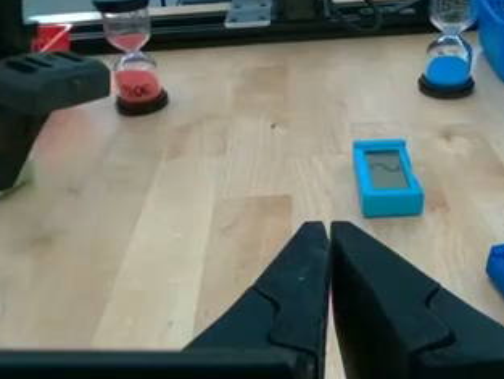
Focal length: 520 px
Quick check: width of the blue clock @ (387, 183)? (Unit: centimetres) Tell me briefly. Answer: It's about 3.5 cm across.
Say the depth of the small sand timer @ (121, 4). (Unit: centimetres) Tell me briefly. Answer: Roughly 40.7 cm.
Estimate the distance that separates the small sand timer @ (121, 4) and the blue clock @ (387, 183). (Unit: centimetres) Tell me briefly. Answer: I'd say 24.7 cm.
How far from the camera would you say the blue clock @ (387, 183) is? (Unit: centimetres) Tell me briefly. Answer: Roughly 31.5 cm from the viewpoint.
